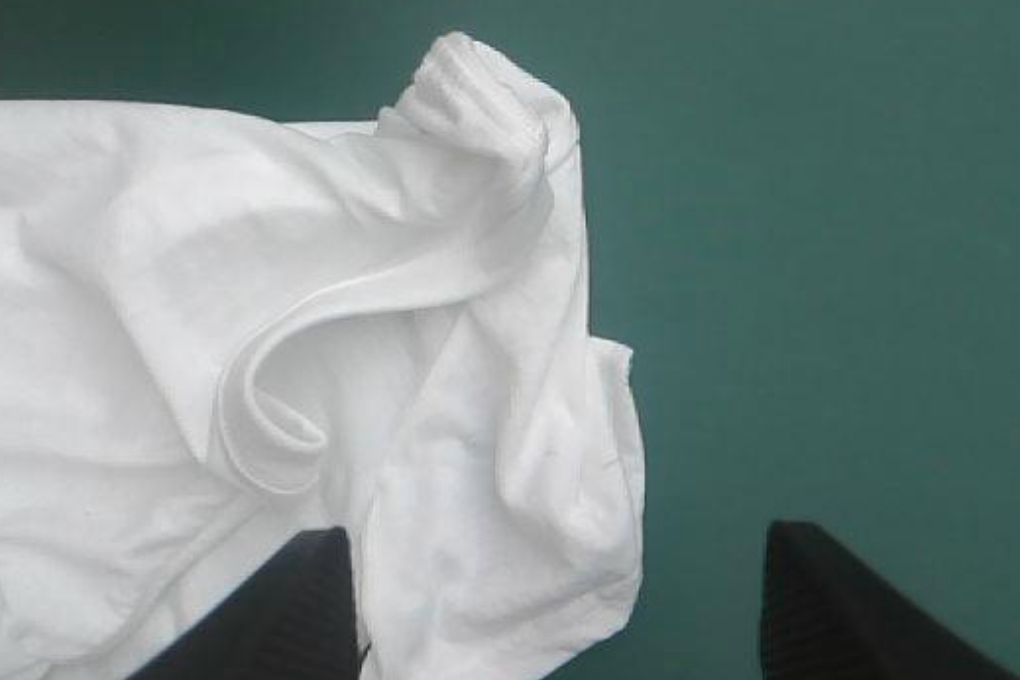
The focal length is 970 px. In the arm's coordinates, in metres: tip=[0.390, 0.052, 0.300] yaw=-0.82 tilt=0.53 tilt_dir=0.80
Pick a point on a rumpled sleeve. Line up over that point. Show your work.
Rumpled sleeve: pixel (498, 504)
Where the gripper would land: (553, 539)
Offset right in the image: about -0.019 m
Offset up in the image: about 0.011 m
Image right, in the arm's axes = (cos(yaw), sin(yaw)) = (cos(-0.82), sin(-0.82)) = (0.682, -0.731)
Image up, in the arm's axes = (-sin(yaw), cos(yaw)) = (0.731, 0.682)
Move = offset right * image right + offset up * image up = -0.019 * (0.682, -0.731) + 0.011 * (0.731, 0.682) = (-0.005, 0.021) m
New position = tip + move = (0.390, 0.052) + (-0.005, 0.021) = (0.385, 0.073) m
Distance to move = sqrt((-0.005)^2 + 0.021^2) = 0.022 m
Lined up to begin with (within 0.02 m)? 0.022 >= 0.02, so no
